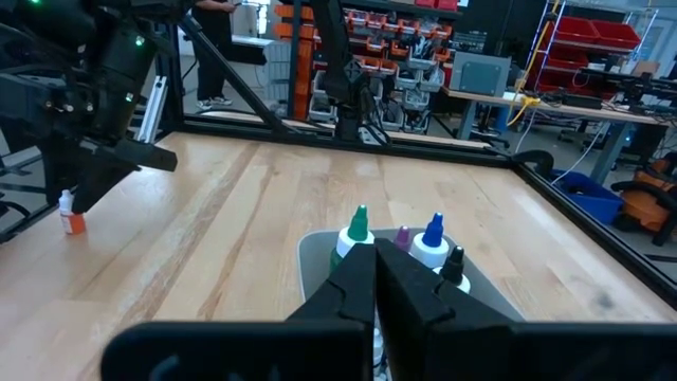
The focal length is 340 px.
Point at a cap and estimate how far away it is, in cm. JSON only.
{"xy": [434, 233], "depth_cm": 26.0}
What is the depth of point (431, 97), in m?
2.181
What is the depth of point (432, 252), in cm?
25.6
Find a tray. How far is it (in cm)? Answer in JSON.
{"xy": [318, 241], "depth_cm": 28.5}
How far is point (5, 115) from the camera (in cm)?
29.3
